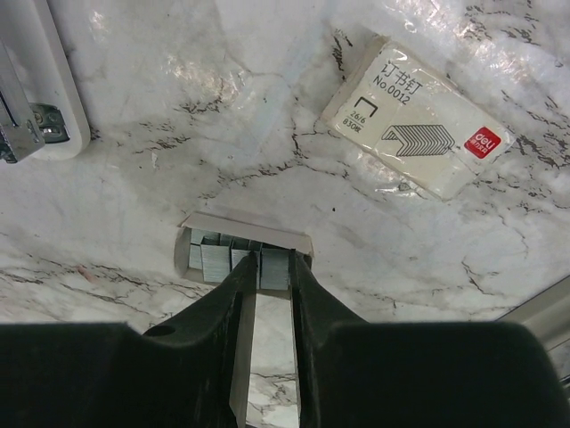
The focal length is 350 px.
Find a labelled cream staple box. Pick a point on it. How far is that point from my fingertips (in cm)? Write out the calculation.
Where the fingertips would meet: pixel (273, 262), depth ≈ 14.9 cm
Labelled cream staple box: pixel (403, 111), depth ≈ 10.8 cm
Forward = object depth − fingertip depth = 10.8 − 14.9 = -4.1 cm
Right of the fingertips ≈ 4.2 cm
Down from the fingertips ≈ -5.2 cm
Total distance = √(forward² + right² + down²) = √((-4.1)² + 4.2² + (-5.2)²) = 7.8 cm
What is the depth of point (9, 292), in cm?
19.2
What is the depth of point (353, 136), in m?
0.113
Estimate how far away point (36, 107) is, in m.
0.121
